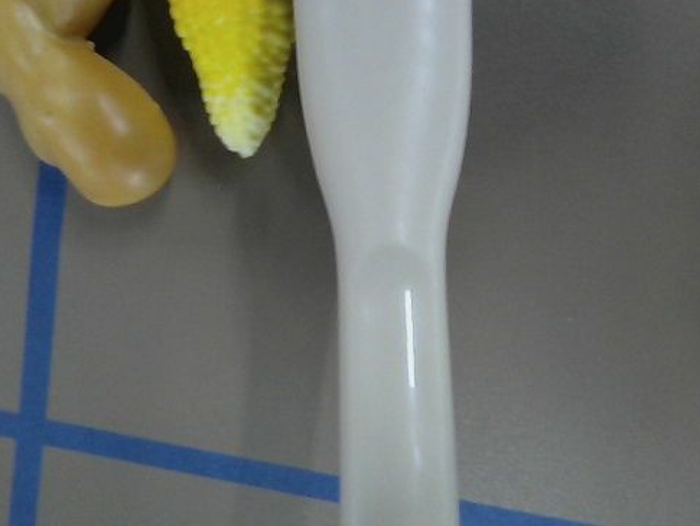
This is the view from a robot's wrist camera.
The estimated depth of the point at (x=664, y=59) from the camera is 20.2 cm.
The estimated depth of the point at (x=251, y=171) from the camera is 21.4 cm.
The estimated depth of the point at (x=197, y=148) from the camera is 21.3 cm.
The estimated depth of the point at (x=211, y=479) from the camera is 24.0 cm.
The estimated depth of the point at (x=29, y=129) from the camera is 19.1 cm.
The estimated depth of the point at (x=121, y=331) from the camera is 22.9 cm.
